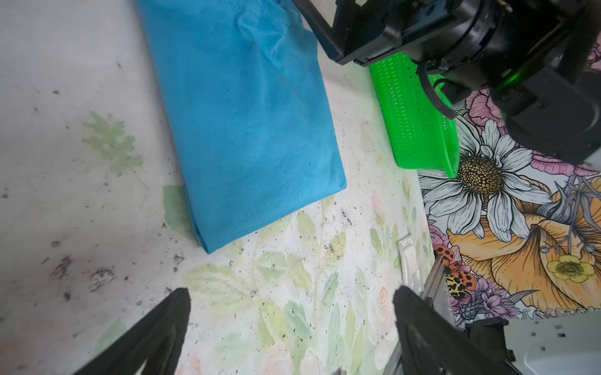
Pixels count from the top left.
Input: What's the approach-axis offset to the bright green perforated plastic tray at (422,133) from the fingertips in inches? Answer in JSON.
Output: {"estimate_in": 13.0}
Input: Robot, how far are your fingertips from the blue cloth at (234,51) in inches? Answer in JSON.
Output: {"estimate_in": 6.4}
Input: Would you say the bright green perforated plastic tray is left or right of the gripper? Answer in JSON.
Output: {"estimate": "right"}
